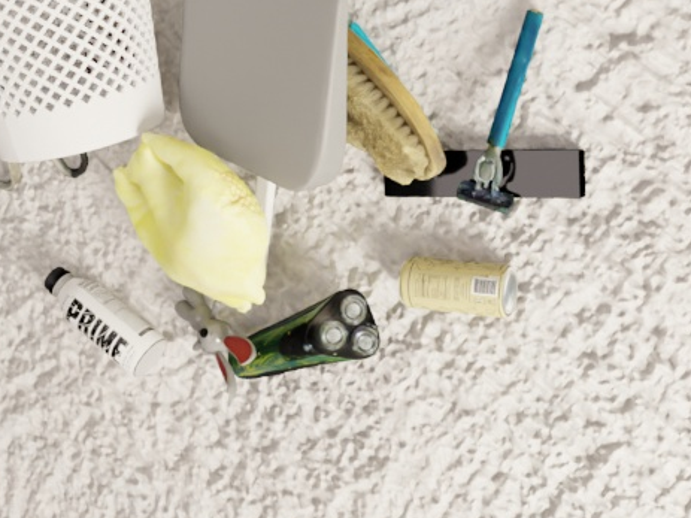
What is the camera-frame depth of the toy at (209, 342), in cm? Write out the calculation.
Edge pixels: (182, 290), (238, 379)
True size across the line of sight ≈ 8.3 cm
Size in pixels = √((238 − 182)² + (379 − 290)²) = 105 px
Focal length ≈ 1370 px
Distance from the camera = focal length × true size ÷ size in pixels = 1370 × 8.3 ÷ 105 = 108.3 cm
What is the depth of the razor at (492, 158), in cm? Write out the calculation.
Edge pixels: (542, 12), (469, 203)
True size across the line of sight ≈ 14.3 cm
Size in pixels = √((542 − 469)² + (203 − 12)²) = 204 px
Distance from the camera = focal length × true size ÷ size in pixels = 1370 × 14.3 ÷ 204 = 96.0 cm
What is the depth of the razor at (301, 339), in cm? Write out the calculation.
Edge pixels: (229, 371), (373, 317)
True size across the line of sight ≈ 11.8 cm
Size in pixels = √((373 − 229)² + (371 − 317)²) = 154 px
Distance from the camera = focal length × true size ÷ size in pixels = 1370 × 11.8 ÷ 154 = 105.0 cm
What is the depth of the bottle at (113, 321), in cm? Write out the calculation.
Edge pixels: (49, 272), (159, 366)
True size across the line of sight ≈ 12.2 cm
Size in pixels = √((159 − 49)² + (366 − 272)²) = 145 px
Distance from the camera = focal length × true size ÷ size in pixels = 1370 × 12.2 ÷ 145 = 115.3 cm
